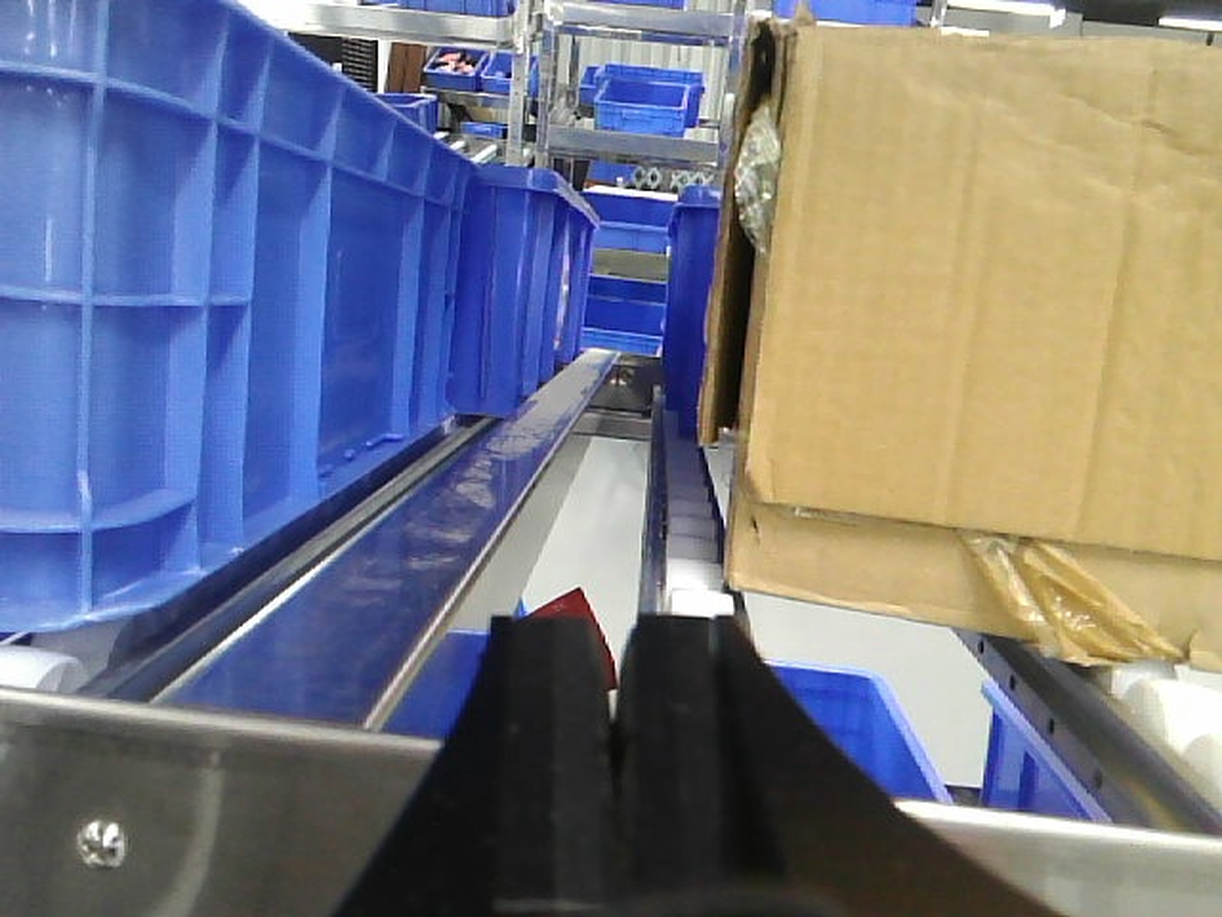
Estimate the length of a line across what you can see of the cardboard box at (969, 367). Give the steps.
Real size ≈ 19.4 cm
Opposite edges: (956, 625), (987, 40)
Size in pixels = √((987 − 956)² + (625 − 40)²) = 586 px
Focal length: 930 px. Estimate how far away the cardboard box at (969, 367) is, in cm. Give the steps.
Distance from the camera = focal length × real size / size in pixels = 930 × 19.4 / 586 = 30.8 cm
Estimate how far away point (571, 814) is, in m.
0.076
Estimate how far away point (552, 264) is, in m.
0.769
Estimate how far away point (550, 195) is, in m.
0.677
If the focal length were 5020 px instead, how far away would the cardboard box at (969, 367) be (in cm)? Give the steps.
Distance from the camera = focal length × real size / size in pixels = 5020 × 19.4 / 586 = 166.2 cm
